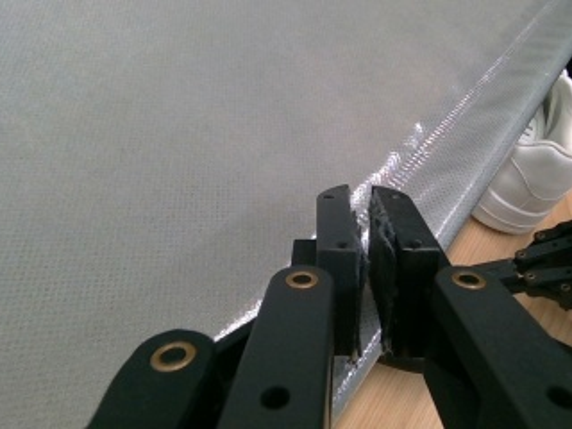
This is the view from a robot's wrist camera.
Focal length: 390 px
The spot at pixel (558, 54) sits 167 mm from the camera.
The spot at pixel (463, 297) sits 65 mm from the camera.
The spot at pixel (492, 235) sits 359 mm from the camera.
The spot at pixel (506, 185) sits 317 mm from the camera.
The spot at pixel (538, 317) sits 322 mm from the camera.
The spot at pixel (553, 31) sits 181 mm from the camera.
